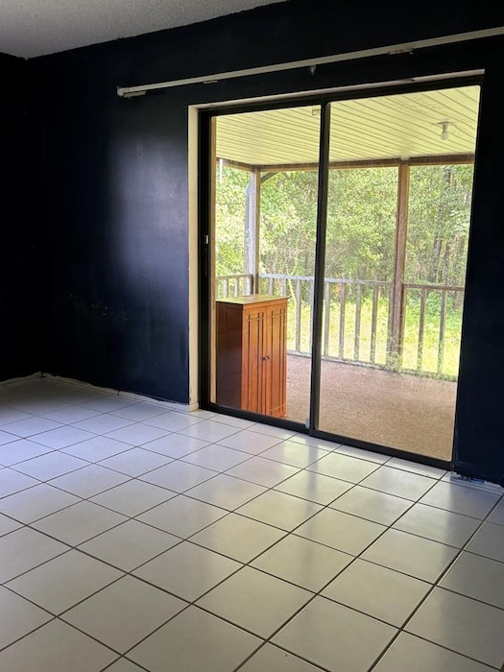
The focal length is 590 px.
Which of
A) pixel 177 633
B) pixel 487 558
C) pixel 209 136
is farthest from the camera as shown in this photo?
pixel 209 136

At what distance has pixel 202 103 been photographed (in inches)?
147

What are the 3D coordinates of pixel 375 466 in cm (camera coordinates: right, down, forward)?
(68, 71, 321)

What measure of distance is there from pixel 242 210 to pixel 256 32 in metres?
1.23

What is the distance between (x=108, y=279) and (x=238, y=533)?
2531 millimetres

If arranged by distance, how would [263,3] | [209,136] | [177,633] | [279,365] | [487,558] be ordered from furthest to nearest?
[279,365] > [209,136] > [263,3] > [487,558] > [177,633]

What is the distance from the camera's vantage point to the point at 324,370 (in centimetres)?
423

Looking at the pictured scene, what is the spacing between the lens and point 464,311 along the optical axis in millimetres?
2938

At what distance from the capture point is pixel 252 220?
4.28m

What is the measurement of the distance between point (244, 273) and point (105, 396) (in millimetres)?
1419

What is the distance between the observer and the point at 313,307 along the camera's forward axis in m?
3.57

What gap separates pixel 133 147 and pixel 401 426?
2.78 meters

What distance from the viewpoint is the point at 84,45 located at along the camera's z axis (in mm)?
4211

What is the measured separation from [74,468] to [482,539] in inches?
79.6

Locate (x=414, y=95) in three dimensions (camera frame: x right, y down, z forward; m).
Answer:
(0.94, -1.40, 3.40)

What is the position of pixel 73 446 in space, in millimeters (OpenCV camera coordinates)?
(-1036, 643, 3426)

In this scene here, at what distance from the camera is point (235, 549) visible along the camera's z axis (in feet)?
7.68

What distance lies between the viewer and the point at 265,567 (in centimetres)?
222

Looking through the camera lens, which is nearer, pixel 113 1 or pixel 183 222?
pixel 113 1

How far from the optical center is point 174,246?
158 inches

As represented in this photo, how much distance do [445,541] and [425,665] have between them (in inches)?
30.1

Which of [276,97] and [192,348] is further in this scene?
[192,348]

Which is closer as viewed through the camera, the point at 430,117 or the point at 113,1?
the point at 113,1
